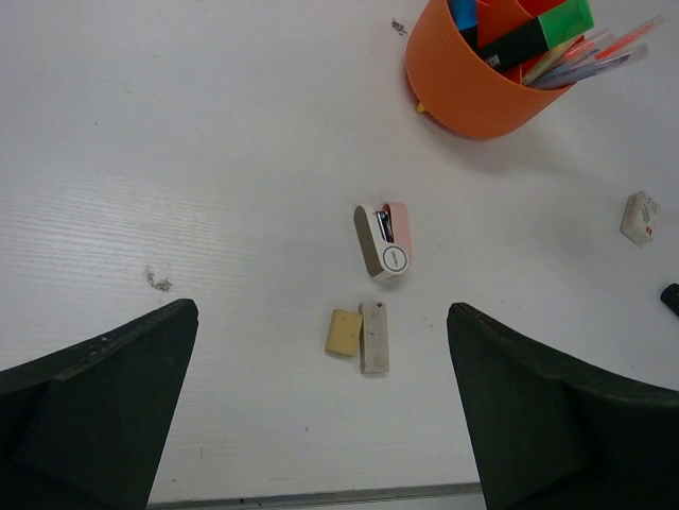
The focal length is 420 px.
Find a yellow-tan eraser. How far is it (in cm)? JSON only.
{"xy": [345, 323], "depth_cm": 31.3}
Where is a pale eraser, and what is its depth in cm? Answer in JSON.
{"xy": [373, 334], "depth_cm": 31.8}
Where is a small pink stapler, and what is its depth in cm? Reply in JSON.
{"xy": [383, 231], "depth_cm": 33.3}
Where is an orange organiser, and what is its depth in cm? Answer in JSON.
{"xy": [482, 103], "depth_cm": 35.2}
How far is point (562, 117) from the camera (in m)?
0.47
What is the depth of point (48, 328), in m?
0.26
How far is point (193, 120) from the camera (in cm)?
33.3
